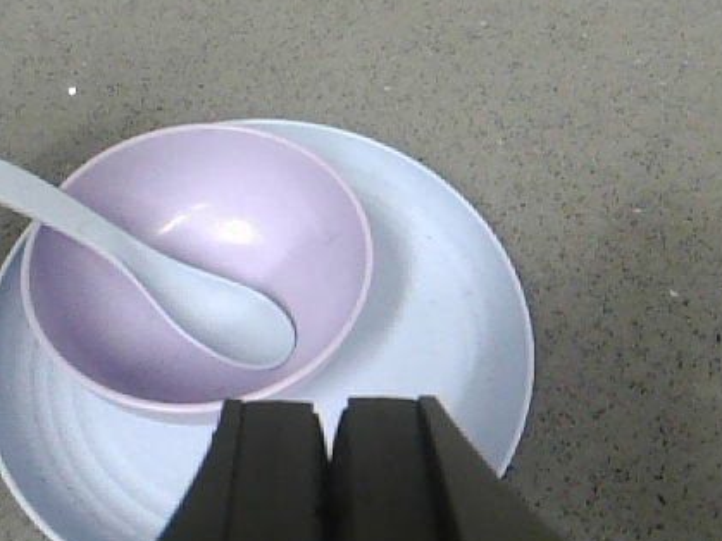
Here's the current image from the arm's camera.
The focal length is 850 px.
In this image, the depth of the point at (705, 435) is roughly 0.37m.
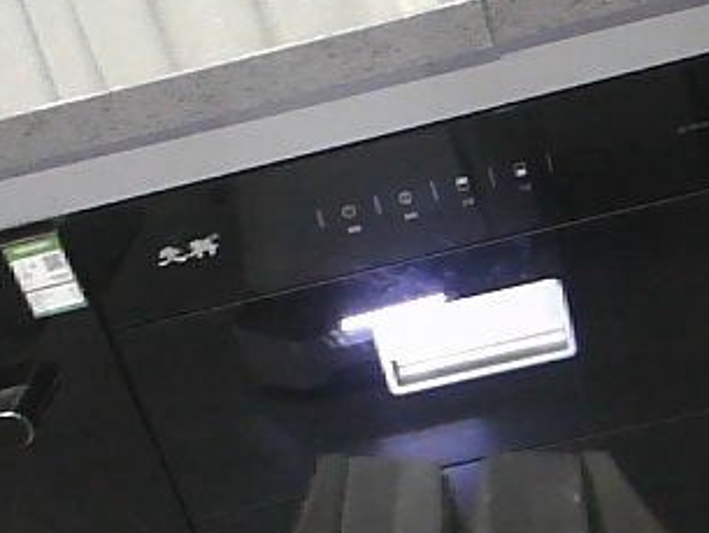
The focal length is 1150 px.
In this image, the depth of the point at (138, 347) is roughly 1.00m.
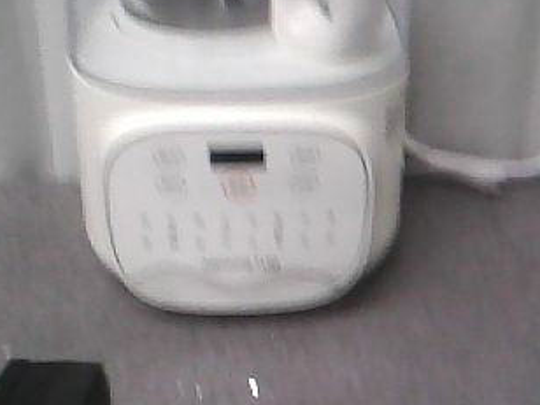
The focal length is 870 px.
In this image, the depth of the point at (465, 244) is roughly 0.62m.
